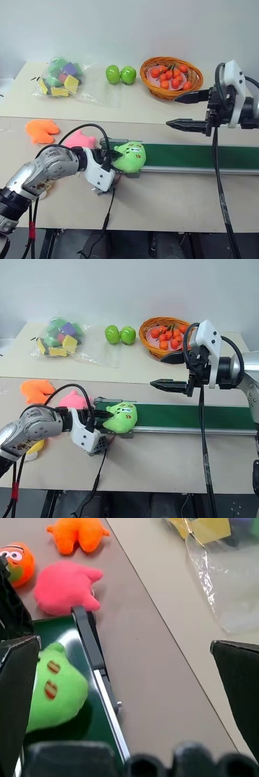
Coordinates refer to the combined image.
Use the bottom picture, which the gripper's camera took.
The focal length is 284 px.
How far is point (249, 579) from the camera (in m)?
0.503
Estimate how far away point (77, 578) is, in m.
0.406
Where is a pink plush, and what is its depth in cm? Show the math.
Position in the image: (67, 585)
Endpoints: (35, 585), (92, 590)
Span in pixels = sqrt((92 - 35)**2 + (590 - 585)**2) = 57 px
Actual span ~ 8.2 cm
Distance from the camera = focal length * actual span / span in pixels = 284 * 8.2 / 57 = 40.9 cm
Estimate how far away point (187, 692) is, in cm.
36.4
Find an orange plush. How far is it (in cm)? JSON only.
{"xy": [75, 529], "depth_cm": 50.2}
